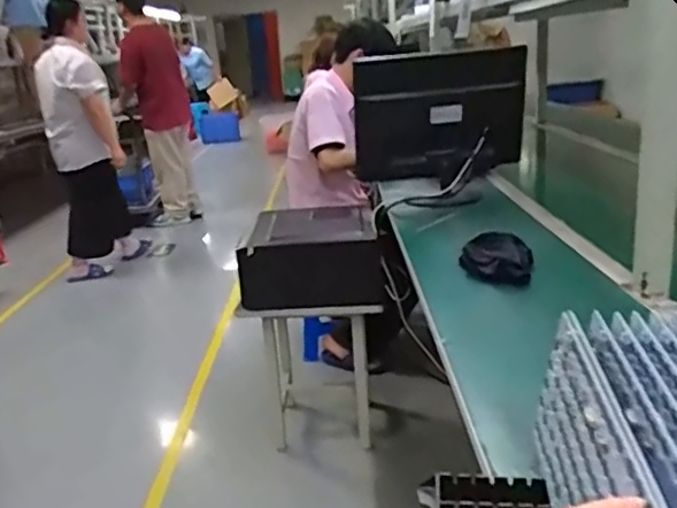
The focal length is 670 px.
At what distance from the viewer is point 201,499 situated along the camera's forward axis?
179.3 cm

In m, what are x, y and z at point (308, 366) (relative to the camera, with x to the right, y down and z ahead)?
(-0.121, 0.451, 2.679)

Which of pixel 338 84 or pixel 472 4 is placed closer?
pixel 472 4

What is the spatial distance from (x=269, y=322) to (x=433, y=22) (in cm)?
155.3

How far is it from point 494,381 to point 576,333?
1.250 feet

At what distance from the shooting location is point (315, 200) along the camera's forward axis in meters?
2.589

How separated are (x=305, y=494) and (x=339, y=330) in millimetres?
836

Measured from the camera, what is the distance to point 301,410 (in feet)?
7.377

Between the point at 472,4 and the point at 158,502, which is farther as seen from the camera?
the point at 472,4

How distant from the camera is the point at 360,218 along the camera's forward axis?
2.020 m

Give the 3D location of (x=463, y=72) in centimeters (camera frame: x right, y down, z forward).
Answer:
(30.8, -44.5, 164.8)

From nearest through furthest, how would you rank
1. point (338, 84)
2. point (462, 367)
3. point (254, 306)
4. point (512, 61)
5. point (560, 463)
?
1. point (560, 463)
2. point (462, 367)
3. point (512, 61)
4. point (254, 306)
5. point (338, 84)

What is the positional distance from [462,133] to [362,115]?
0.286 metres

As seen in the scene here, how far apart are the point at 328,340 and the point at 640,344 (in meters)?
2.106

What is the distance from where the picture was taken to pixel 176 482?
1812 millimetres

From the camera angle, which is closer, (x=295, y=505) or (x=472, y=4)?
(x=295, y=505)

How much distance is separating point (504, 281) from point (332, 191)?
1489mm

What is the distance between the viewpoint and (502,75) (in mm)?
1674

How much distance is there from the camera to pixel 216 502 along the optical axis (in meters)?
1.788

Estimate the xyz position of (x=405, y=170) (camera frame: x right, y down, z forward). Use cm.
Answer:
(18.1, -22.7, 181.9)

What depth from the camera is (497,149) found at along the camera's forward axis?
178.7 centimetres

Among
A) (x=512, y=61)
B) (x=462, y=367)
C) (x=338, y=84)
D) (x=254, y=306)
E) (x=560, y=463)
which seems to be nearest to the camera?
(x=560, y=463)

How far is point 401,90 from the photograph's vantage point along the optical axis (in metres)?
1.598
